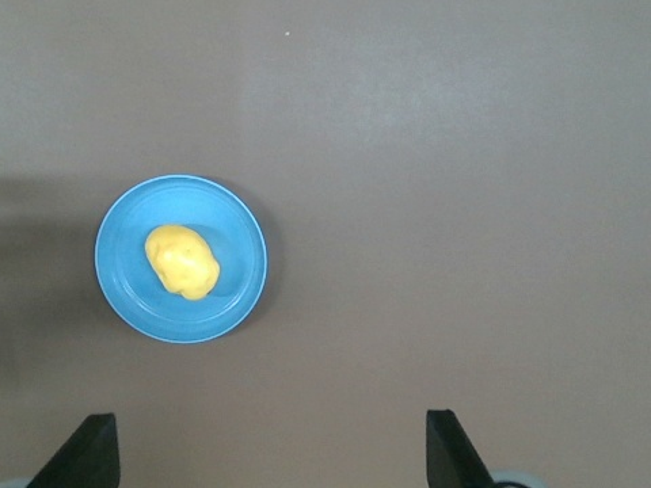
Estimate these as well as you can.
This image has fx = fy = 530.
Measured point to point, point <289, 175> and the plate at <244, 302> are 0.158 metres apart.
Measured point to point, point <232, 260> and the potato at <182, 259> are 0.067 metres apart.
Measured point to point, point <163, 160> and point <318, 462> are 0.423 metres apart.
